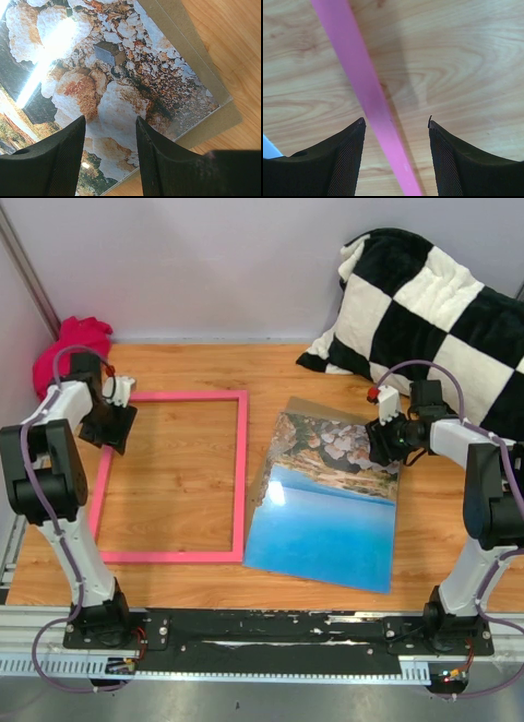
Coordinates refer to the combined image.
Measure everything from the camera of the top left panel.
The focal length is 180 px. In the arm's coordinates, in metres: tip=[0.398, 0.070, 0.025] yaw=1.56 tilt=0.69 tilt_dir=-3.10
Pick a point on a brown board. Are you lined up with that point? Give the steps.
Brown board: pixel (211, 122)
Spot straight below the gripper: (111, 118)
Gap right in the picture: about 0.086 m
Gap up in the picture: about -0.003 m
Picture right, in the arm's axes = (cos(yaw), sin(yaw)) = (cos(1.56), sin(1.56)) = (0.011, 1.000)
Picture up, in the arm's axes = (-sin(yaw), cos(yaw)) = (-1.000, 0.011)
Move = gap right * picture right + gap up * picture up = 0.086 * (0.011, 1.000) + (-0.003) * (-1.000, 0.011) = (0.004, 0.086) m
Target = tip + move = (0.398, 0.070) + (0.004, 0.086) = (0.402, 0.156) m
Distance to move = sqrt(0.004^2 + 0.086^2) = 0.086 m
Lined up (within 0.02 m)? 0.086 >= 0.02, so no
